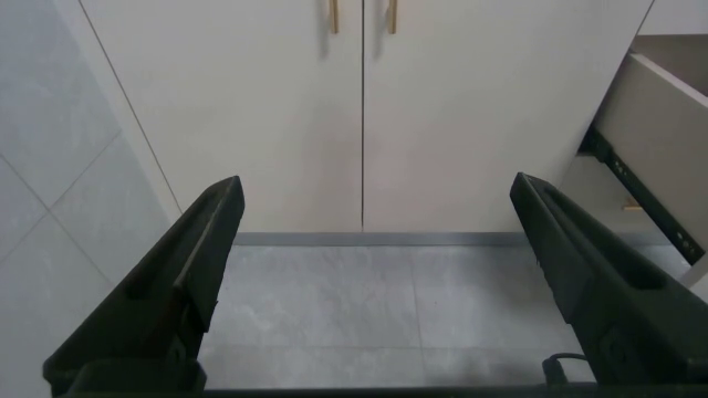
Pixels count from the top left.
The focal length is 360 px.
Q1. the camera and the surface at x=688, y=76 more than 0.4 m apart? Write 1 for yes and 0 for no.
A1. 1

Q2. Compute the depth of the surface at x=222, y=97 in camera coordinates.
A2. 0.635 m

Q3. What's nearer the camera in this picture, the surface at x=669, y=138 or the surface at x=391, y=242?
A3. The surface at x=669, y=138

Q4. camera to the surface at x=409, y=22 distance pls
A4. 0.548 m

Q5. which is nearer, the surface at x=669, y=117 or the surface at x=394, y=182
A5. The surface at x=669, y=117

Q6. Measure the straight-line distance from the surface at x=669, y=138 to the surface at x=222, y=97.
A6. 0.704 m

